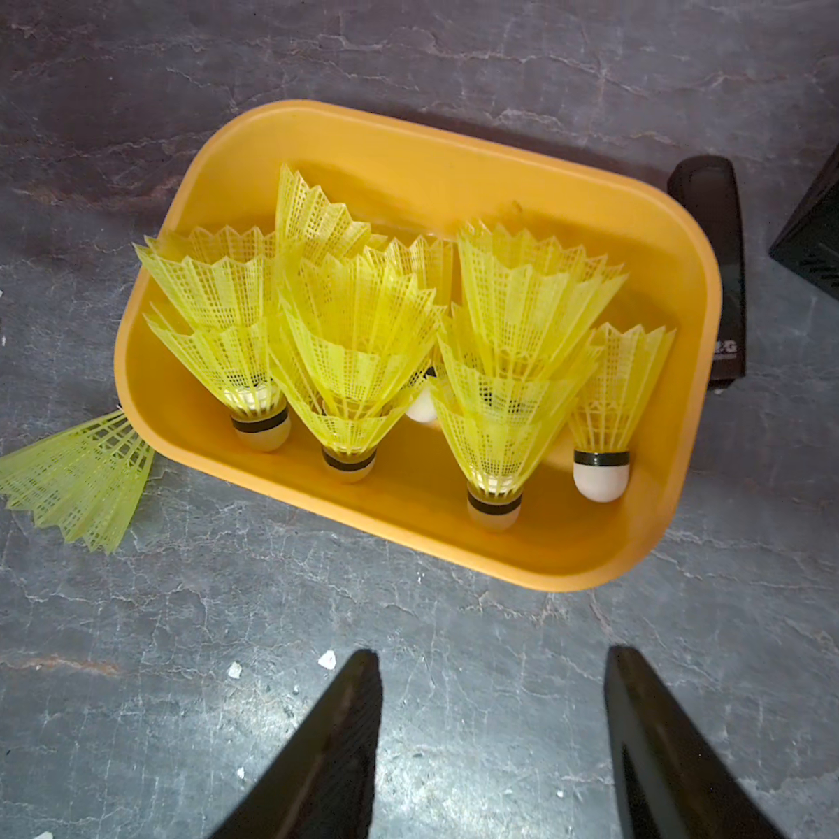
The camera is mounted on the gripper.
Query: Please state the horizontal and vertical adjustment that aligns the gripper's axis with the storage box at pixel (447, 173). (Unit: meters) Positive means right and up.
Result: [-0.023, 0.082]
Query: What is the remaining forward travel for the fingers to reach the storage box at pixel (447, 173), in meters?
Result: 0.188
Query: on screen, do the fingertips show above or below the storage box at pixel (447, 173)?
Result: below
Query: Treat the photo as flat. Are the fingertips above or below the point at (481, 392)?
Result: below
